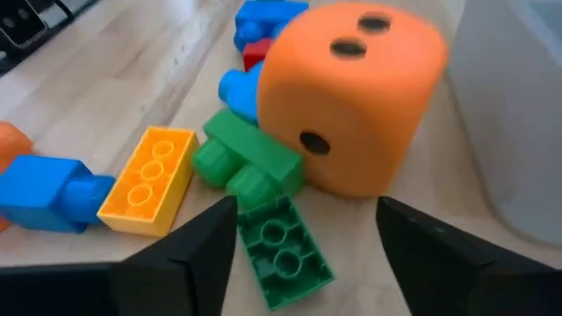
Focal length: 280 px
Would you need to slide right to line up with the die located at (x=352, y=96)?
[A] No [B] Yes
=> B
How far is the die located at (x=352, y=96) beyond where the jaws currently end, along the gripper axis?
[A] 1.8 in [B] 0.9 in
=> B
